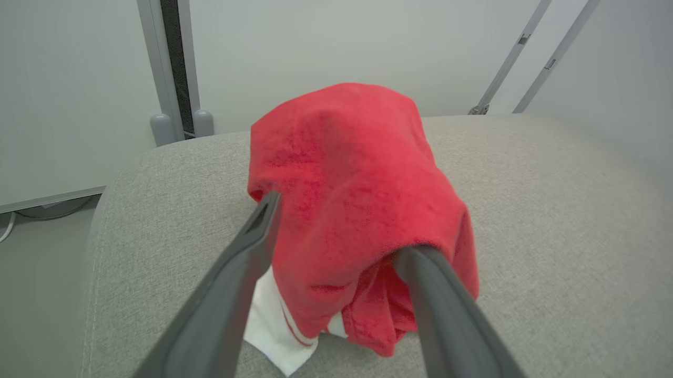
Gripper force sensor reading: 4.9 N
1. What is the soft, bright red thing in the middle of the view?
It looks like a crumpled piece of cloth, perhaps a towel.
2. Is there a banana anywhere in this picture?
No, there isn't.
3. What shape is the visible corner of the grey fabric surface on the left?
The corner is rounded.
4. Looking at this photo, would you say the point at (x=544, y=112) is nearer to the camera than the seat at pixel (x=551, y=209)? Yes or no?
No.
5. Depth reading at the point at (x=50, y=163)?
469mm.
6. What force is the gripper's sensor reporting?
The gripper's force sensor reports 4.9 N.
